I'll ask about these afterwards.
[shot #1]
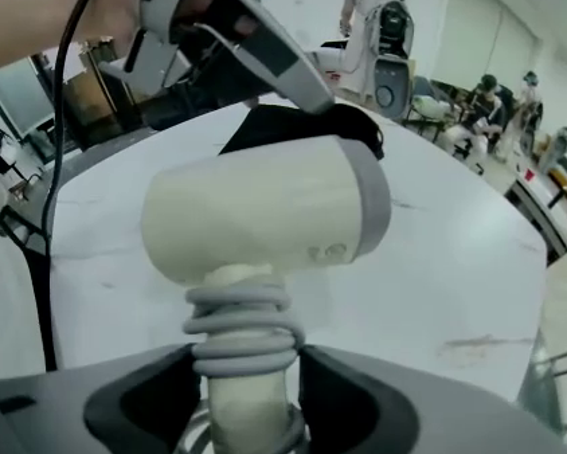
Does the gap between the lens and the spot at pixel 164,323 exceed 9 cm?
Yes
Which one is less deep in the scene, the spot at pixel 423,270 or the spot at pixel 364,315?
The spot at pixel 364,315
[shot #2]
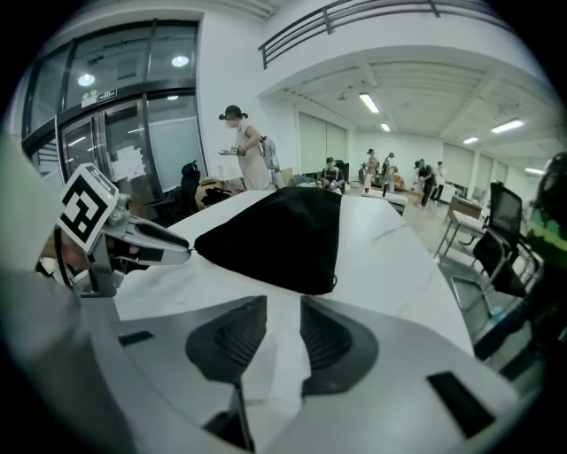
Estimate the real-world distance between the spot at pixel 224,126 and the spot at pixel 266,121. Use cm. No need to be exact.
94 cm
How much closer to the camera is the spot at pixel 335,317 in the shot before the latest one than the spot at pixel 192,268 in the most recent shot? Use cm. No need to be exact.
4 cm
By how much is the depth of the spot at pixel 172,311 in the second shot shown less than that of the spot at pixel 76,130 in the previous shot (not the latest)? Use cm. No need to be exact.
153 cm
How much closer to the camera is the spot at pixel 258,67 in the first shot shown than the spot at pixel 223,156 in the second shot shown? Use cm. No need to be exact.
202 cm
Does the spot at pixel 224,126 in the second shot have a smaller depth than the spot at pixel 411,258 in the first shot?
No
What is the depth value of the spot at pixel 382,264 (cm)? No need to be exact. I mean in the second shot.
19 cm
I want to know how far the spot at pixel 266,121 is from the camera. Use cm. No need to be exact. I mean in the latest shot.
238 cm
